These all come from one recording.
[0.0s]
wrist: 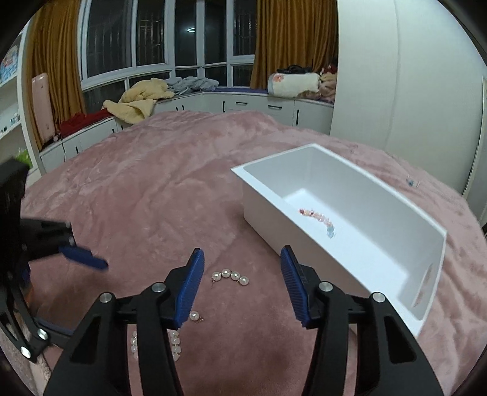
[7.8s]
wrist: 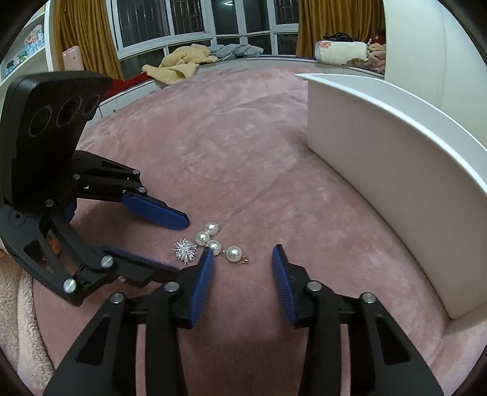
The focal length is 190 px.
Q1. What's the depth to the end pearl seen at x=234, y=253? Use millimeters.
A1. 132mm

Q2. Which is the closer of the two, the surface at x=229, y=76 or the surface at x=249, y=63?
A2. The surface at x=229, y=76

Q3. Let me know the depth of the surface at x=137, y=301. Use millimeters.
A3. 66mm

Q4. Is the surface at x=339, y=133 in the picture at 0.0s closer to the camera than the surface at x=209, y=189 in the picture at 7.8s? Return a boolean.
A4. False

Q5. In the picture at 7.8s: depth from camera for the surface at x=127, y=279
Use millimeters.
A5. 84mm

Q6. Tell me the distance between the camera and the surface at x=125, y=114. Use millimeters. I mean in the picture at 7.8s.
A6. 567mm

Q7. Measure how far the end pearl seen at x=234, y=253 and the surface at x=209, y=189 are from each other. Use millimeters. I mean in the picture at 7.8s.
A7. 71mm

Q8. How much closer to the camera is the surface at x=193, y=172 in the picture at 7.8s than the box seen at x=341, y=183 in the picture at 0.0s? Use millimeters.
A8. 102mm

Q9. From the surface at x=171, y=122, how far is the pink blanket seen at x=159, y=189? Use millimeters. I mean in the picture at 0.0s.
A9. 590mm

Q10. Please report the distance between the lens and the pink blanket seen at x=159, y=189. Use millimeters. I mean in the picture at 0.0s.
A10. 345mm

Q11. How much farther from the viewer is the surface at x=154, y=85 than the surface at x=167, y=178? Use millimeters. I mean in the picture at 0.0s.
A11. 987mm

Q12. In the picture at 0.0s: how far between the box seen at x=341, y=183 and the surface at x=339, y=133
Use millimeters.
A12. 988mm

